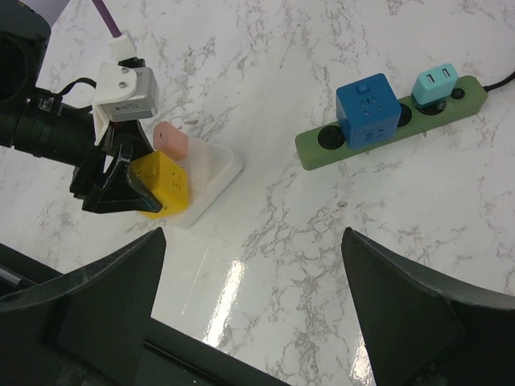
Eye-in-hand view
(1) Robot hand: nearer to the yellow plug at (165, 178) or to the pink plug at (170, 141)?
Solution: The yellow plug
